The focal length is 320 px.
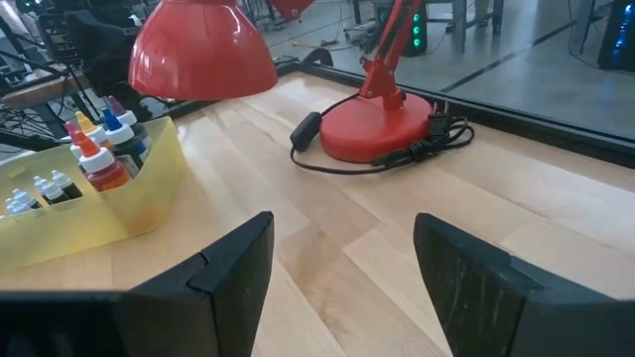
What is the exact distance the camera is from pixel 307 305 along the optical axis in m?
0.227

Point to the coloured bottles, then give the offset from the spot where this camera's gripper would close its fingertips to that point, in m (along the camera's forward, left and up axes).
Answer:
[99, 152], offset (0.210, 0.228, 0.043)

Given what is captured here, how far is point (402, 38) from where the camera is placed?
1.183 feet

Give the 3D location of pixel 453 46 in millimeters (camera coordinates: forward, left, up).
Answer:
(3282, -1411, 1342)

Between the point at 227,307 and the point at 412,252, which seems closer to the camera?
the point at 227,307

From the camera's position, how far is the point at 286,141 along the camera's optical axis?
453 millimetres

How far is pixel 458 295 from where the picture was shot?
3.13 inches

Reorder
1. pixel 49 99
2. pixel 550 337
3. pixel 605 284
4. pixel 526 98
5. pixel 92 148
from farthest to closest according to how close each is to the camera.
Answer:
pixel 526 98, pixel 49 99, pixel 92 148, pixel 605 284, pixel 550 337

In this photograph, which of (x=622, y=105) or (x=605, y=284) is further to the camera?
(x=622, y=105)

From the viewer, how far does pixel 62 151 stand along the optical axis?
1.562ft

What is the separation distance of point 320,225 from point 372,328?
0.110 meters

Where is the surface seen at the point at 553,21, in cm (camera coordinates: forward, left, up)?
(314.1, -233.7, 153.4)

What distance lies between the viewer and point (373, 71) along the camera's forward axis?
365 millimetres

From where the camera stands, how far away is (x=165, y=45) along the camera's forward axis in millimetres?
224

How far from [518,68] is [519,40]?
0.735m

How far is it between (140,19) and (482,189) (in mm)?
509

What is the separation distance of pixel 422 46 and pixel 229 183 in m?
3.443

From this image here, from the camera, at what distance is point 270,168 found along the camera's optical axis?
40.2 cm
